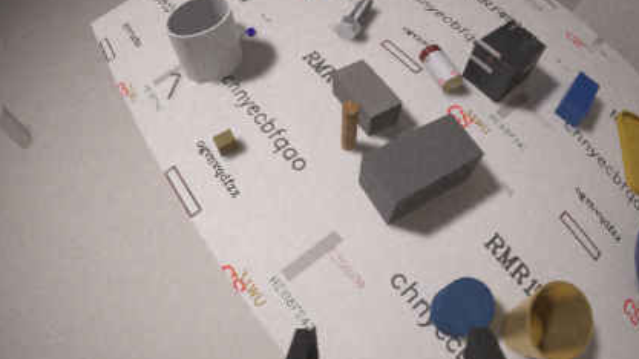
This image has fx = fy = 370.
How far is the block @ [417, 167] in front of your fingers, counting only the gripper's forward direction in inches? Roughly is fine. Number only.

10

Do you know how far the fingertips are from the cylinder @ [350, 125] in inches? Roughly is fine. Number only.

11

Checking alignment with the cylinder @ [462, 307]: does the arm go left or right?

right

